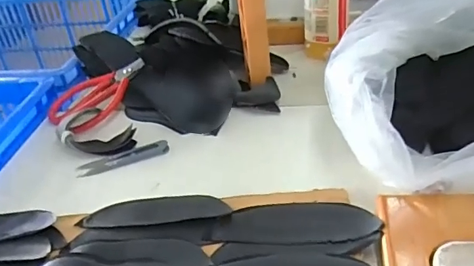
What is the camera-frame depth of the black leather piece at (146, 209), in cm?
45.5
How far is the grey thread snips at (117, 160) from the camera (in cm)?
53.1
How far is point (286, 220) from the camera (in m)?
0.40
